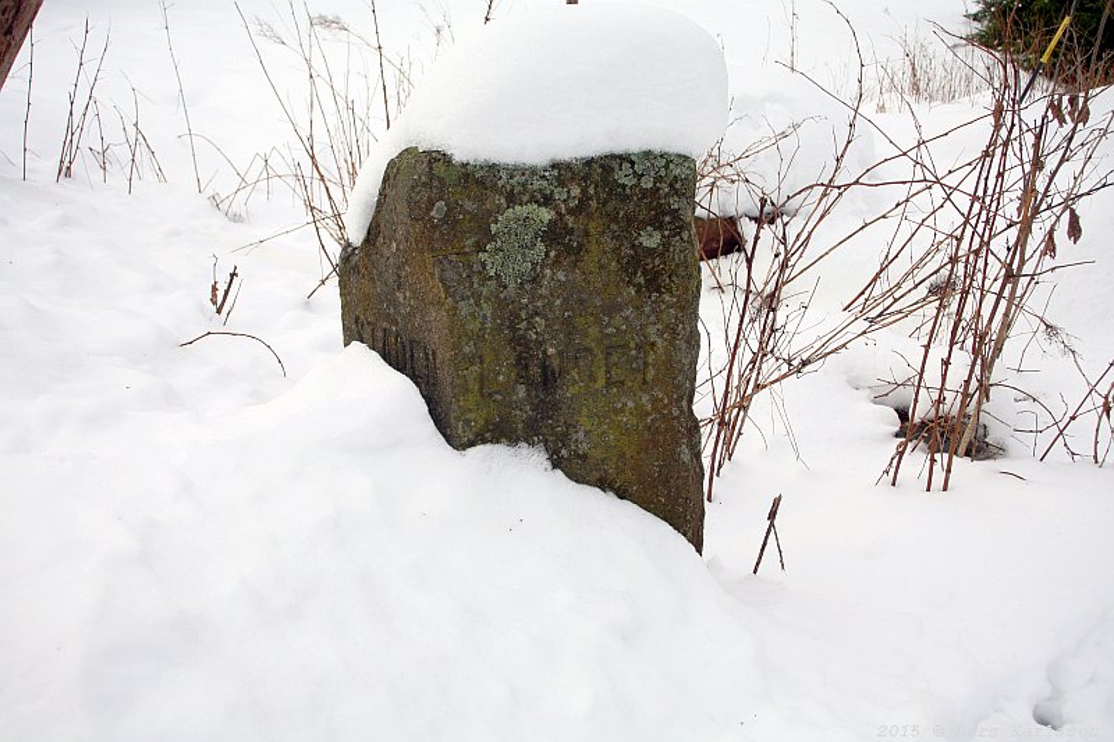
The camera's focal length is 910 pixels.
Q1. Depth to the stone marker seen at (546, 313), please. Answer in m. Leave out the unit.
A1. 1.185

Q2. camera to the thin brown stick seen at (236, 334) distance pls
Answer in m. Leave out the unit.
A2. 1.746

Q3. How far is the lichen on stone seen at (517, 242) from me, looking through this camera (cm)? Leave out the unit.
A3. 115.7

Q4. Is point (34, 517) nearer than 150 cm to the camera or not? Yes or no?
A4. Yes.

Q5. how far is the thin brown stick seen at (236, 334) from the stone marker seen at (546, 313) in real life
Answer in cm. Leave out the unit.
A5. 82.2

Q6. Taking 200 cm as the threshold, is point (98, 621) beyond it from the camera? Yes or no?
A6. No.

